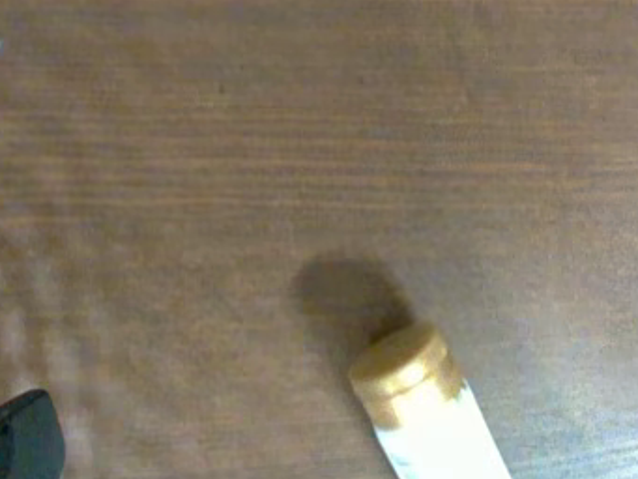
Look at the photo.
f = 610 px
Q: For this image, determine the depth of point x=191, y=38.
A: 291 mm
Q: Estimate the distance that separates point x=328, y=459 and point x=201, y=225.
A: 135 mm
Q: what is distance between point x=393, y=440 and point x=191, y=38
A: 209 mm
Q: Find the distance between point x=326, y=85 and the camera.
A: 296 mm
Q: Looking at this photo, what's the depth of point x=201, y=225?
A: 301 mm
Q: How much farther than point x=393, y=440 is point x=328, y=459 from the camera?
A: 43 mm
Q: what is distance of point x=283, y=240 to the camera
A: 303 mm
